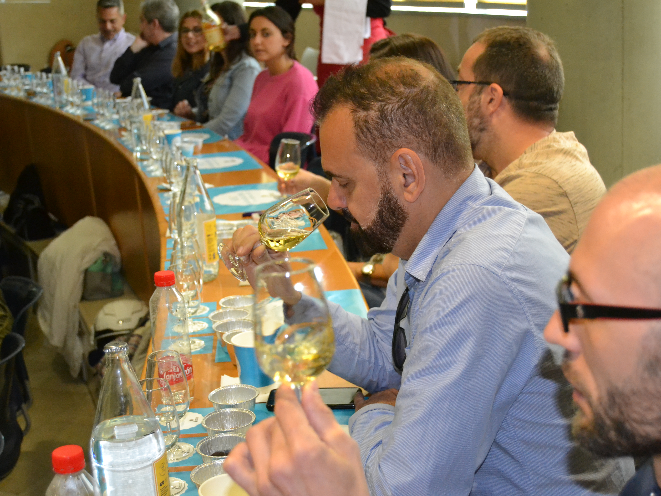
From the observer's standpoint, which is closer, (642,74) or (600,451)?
(600,451)

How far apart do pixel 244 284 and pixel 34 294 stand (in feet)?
2.92

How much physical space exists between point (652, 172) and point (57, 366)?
3768 millimetres

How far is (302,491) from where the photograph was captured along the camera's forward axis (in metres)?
0.78

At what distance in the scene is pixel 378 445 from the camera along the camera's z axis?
4.01 feet

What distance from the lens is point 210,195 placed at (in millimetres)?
3081

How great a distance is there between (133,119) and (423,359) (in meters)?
3.28

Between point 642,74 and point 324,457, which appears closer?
point 324,457

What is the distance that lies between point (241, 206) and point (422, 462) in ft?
6.49

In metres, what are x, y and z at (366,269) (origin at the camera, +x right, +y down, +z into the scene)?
(0.16, 0.09, 3.02)

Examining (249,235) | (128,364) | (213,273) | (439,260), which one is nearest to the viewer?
(128,364)

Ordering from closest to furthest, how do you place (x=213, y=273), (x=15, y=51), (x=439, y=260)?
(x=439, y=260)
(x=213, y=273)
(x=15, y=51)

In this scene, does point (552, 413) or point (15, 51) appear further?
point (15, 51)

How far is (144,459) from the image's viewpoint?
1018 millimetres

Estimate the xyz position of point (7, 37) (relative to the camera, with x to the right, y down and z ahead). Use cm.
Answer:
(-455, -296, 977)

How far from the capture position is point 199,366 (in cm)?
165

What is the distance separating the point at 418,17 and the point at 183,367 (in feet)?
23.0

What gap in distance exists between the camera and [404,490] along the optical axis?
1.06 m

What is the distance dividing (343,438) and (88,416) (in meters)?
2.97

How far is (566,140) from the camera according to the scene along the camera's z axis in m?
2.33

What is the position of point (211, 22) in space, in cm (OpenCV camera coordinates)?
(-79, -149, 460)

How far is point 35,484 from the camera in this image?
114 inches

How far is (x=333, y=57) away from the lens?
13.6 ft
